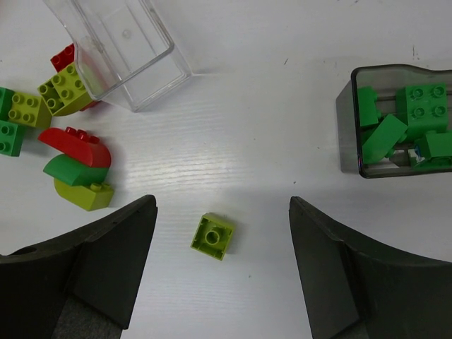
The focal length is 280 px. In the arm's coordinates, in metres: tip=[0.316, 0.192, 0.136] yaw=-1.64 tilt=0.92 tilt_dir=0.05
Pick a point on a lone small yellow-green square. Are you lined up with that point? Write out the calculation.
Lone small yellow-green square: at (212, 236)
Spot straight below the gripper: (247, 192)
Gap right in the picture ≈ -0.032 m
Gap up in the picture ≈ -0.040 m
Picture right, in the arm's axes = (cos(yaw), sin(yaw)) = (cos(-1.64), sin(-1.64)) = (-0.069, -0.998)
Picture up, in the arm's axes = (-sin(yaw), cos(yaw)) = (0.998, -0.069)
Move = gap right * picture right + gap up * picture up = -0.032 * (-0.069, -0.998) + (-0.040) * (0.998, -0.069) = (-0.038, 0.035) m
New position = tip + move = (0.316, 0.192) + (-0.038, 0.035) = (0.278, 0.227) m
Length of the move = sqrt((-0.038)^2 + 0.035^2) = 0.052 m
Lined up (within 0.02 m)? 0.052 >= 0.02, so no
